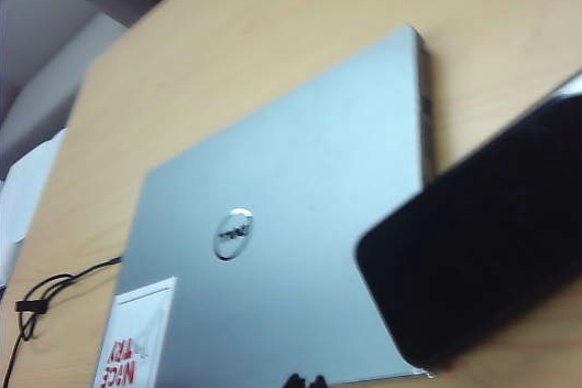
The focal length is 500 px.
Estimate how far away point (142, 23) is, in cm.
81.5
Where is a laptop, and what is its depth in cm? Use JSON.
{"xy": [241, 294], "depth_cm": 33.6}
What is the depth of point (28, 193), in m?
2.152
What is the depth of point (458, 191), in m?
0.249
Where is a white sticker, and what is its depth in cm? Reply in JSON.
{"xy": [128, 363], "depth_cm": 38.9}
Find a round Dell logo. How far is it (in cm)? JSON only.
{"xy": [233, 232], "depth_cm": 37.1}
